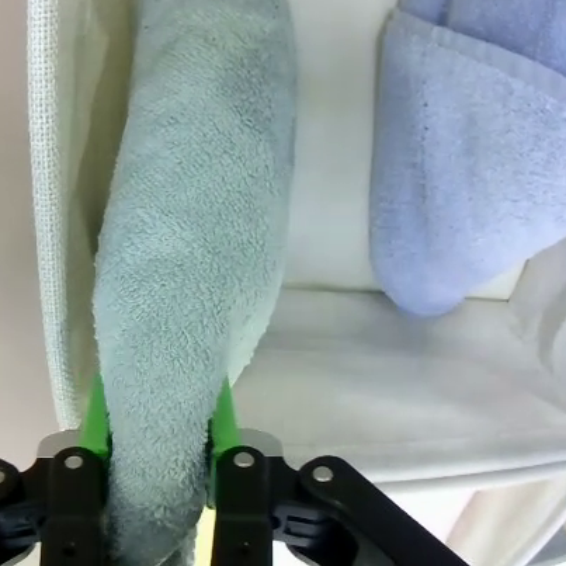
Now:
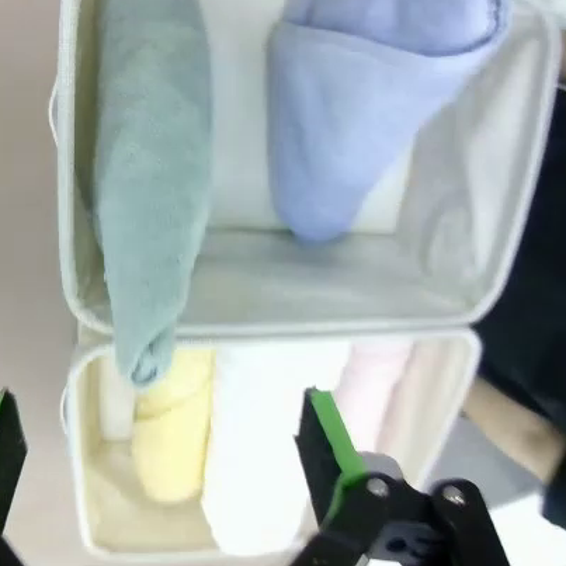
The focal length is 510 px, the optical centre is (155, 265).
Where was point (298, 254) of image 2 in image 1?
[392, 334]
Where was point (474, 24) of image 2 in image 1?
out of view
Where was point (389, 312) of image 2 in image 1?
[502, 443]
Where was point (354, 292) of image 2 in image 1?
[461, 406]
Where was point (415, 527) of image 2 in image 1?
on the gripper
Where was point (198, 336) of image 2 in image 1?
hidden
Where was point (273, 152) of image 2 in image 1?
[374, 196]
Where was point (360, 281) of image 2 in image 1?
[468, 385]
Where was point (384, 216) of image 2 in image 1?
[501, 279]
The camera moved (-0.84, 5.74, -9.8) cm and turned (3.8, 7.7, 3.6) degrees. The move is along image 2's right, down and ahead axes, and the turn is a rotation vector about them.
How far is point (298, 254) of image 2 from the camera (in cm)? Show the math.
In image 1: (392, 334)
Lens distortion: too large to triangulate
Depth ~ 37.5 cm
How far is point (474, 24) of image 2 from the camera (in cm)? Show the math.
In image 1: out of view, so can't triangulate
Depth ~ 16.5 cm
